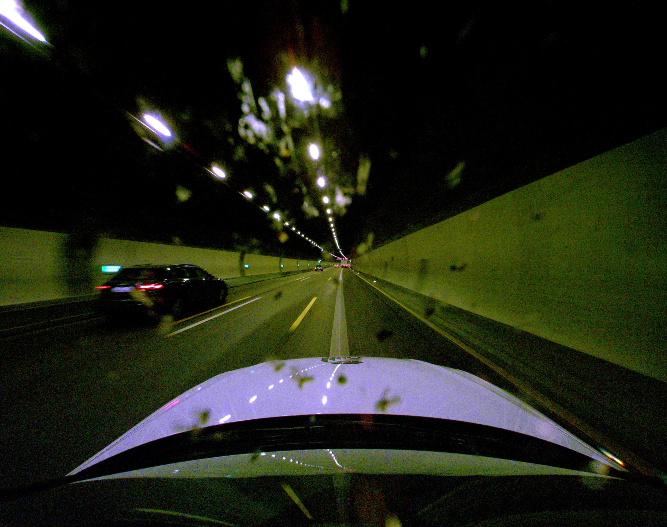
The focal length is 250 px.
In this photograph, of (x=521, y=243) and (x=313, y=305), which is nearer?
(x=521, y=243)

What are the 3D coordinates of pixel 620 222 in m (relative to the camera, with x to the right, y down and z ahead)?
(4.04, -0.56, 3.57)

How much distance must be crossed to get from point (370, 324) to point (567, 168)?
4818 millimetres

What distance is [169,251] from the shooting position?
18493 millimetres

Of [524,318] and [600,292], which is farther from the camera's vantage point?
[524,318]

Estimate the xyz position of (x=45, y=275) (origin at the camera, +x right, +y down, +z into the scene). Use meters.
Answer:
(-12.67, 0.58, 10.81)

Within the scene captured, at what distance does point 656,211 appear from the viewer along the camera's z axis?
3145 mm

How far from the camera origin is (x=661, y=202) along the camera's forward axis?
10.2ft

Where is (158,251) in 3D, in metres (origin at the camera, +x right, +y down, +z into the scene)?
(-12.57, -0.70, 17.42)

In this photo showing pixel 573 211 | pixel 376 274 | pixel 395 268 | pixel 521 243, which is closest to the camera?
pixel 573 211

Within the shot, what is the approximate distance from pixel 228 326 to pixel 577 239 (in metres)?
7.26

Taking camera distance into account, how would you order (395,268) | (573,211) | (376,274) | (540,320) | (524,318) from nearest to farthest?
(573,211) → (540,320) → (524,318) → (395,268) → (376,274)

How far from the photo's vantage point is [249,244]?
3265 cm

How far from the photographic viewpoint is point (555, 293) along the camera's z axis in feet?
15.0

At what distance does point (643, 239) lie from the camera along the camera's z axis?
330 centimetres

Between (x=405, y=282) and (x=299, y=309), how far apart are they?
8186 millimetres

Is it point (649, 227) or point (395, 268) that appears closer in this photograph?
point (649, 227)

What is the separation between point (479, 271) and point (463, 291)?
93 cm

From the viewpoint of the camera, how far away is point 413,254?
1365cm

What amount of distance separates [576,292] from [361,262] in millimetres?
46490

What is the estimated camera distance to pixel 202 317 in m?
7.24

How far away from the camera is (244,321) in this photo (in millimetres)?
6759

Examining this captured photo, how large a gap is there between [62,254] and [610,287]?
60.6ft
